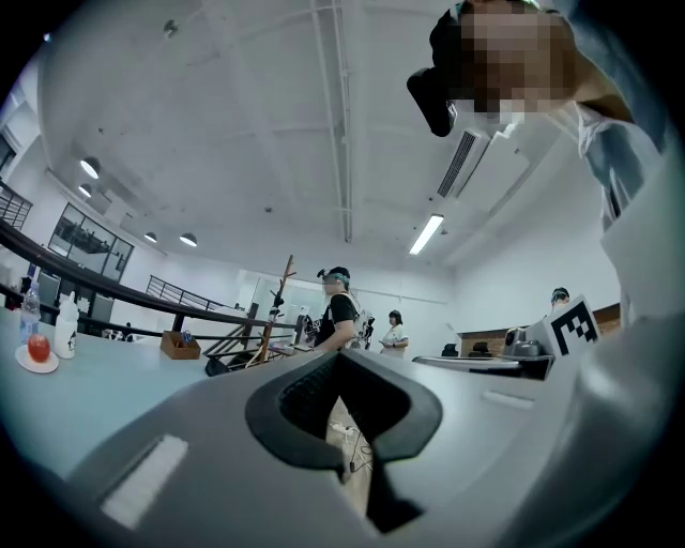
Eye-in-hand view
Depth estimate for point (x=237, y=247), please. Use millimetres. 4416 millimetres.
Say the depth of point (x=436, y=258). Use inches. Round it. 156 inches.
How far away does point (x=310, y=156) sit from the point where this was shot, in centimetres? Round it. 237 centimetres.
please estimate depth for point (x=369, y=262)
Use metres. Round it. 4.09 metres.
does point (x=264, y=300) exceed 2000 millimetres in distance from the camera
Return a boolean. True
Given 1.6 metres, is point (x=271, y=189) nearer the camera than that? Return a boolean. False
